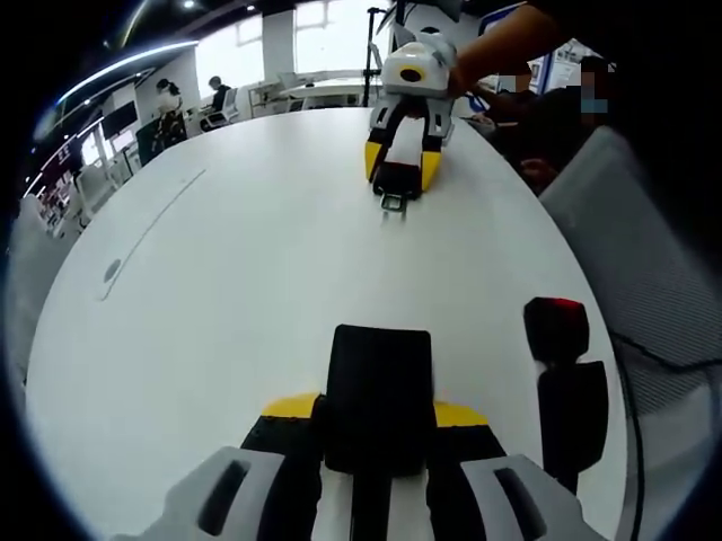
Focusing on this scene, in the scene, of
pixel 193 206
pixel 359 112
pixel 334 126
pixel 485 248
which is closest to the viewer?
pixel 485 248

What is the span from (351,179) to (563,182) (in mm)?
306

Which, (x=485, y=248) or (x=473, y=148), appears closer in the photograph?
(x=485, y=248)

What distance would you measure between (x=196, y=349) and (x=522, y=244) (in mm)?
309

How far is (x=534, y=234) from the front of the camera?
223 millimetres

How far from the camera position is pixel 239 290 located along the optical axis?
0.548 feet

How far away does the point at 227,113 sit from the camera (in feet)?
8.095

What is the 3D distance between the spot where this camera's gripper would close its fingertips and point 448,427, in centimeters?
4.6

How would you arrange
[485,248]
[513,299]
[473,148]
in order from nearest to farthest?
1. [513,299]
2. [485,248]
3. [473,148]

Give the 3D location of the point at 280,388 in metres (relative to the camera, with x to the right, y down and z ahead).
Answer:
(-0.055, 0.061, 0.127)

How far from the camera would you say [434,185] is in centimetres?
26.6

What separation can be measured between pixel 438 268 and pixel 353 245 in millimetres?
73

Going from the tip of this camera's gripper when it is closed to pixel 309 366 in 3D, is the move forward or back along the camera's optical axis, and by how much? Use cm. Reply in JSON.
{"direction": "forward", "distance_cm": 2.1}

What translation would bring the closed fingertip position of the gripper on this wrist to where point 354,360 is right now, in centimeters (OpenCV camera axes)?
(-1.1, -2.4, -0.7)

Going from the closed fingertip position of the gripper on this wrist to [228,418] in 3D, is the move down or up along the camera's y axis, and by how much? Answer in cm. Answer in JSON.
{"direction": "down", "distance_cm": 2.3}

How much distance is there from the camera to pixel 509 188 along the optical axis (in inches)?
11.20

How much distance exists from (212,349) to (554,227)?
386 millimetres

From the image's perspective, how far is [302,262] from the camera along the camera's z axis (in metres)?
0.186

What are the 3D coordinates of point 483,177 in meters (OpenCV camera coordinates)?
(0.163, -0.159, 0.296)

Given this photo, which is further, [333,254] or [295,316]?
[333,254]

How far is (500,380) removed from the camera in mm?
133

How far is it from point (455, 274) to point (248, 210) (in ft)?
0.727

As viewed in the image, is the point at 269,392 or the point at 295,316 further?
the point at 295,316

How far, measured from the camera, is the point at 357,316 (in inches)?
6.25

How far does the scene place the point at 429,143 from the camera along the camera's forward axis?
229 mm

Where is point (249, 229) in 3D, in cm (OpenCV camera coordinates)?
(-12.1, -5.7, 21.0)

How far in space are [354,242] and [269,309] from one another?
8.9 centimetres
